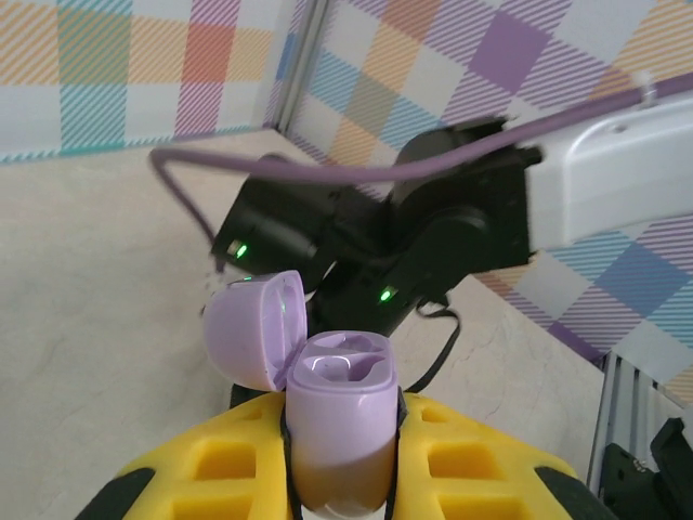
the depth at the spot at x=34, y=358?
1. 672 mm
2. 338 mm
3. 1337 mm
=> 2
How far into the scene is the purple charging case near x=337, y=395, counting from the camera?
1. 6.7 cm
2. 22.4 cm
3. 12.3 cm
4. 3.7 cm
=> 1
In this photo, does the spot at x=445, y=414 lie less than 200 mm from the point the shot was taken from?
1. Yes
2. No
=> 1
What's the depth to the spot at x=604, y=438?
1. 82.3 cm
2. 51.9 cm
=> 2
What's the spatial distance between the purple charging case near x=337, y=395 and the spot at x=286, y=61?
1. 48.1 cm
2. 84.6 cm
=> 2
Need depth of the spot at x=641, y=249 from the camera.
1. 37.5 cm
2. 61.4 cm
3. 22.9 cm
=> 2
